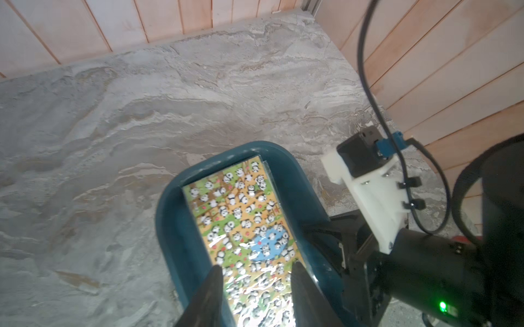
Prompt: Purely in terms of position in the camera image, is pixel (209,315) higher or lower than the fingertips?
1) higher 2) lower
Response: 2)

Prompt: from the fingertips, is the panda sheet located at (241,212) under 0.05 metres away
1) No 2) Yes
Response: 1)

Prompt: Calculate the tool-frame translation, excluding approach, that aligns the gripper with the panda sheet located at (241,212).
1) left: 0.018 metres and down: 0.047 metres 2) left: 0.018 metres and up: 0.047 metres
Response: 1)

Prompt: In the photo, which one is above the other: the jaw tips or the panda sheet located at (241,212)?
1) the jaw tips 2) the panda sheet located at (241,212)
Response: 2)

